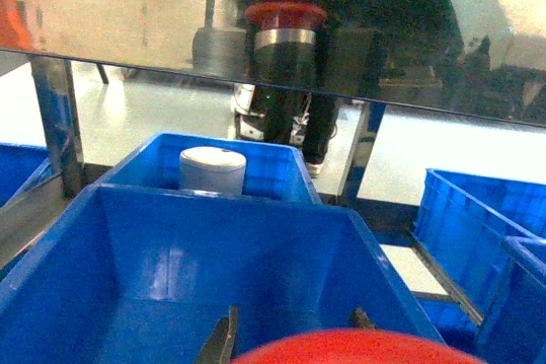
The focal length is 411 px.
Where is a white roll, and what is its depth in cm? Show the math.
Position in the image: (212, 171)
Endpoints: (179, 166), (244, 173)
Size in the image = √((244 − 179)² + (173 − 166)²) = 65 px
Actual size ≈ 13.6 cm
Depth = focal length × actual size ÷ size in the image = 411 × 13.6 ÷ 65 = 86.0 cm
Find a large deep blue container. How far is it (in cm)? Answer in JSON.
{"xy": [177, 244], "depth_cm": 56.1}
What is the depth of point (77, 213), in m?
0.447
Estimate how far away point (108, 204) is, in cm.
53.0
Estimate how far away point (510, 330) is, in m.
0.540
